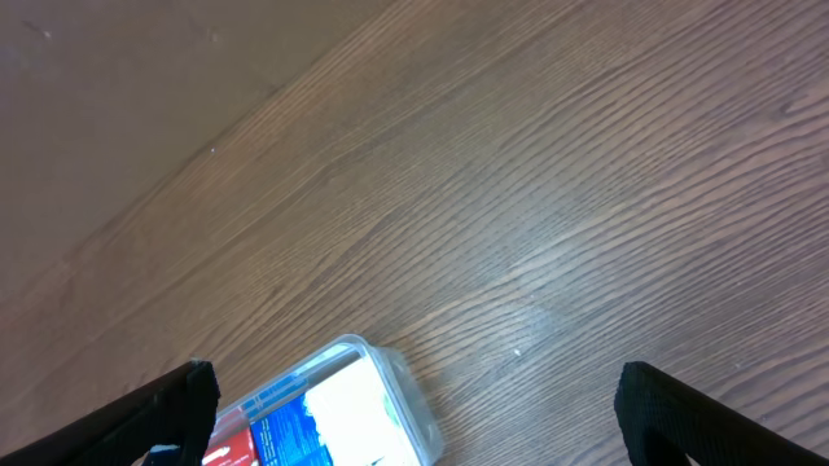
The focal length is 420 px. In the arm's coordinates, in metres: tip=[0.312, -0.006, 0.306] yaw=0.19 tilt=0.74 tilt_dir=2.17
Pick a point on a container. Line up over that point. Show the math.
Container: pixel (350, 360)
Where the gripper would land: (530, 347)
Error right in the picture ~ -0.161 m
Error up in the picture ~ -0.013 m
Picture right, in the arm's axes = (cos(yaw), sin(yaw)) = (cos(0.19), sin(0.19)) = (0.982, 0.189)
Picture up, in the arm's axes = (-sin(yaw), cos(yaw)) = (-0.189, 0.982)
Move = error right * picture right + error up * picture up = -0.161 * (0.982, 0.189) + (-0.013) * (-0.189, 0.982) = (-0.156, -0.043) m
Target = tip + move = (0.312, -0.006) + (-0.156, -0.043) = (0.156, -0.049) m
Length of the move = sqrt((-0.156)**2 + (-0.043)**2) = 0.162 m
Already lined up (within 0.02 m)? 0.162 >= 0.02, so no
